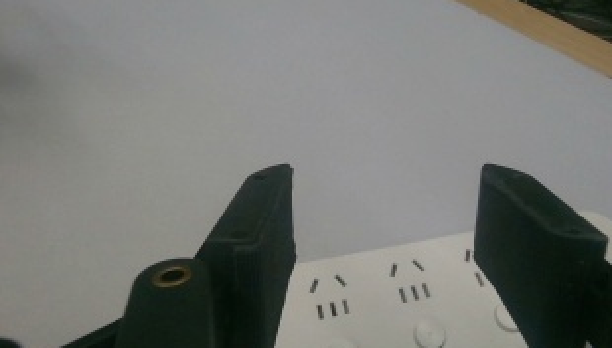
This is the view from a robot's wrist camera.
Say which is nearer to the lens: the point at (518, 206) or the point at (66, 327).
the point at (518, 206)

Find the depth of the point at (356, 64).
38.9 centimeters

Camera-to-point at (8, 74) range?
38.4 centimeters

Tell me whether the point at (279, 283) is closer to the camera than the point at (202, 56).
yep

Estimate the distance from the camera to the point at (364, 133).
33.0 centimeters

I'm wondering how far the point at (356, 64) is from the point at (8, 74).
30.0 centimeters

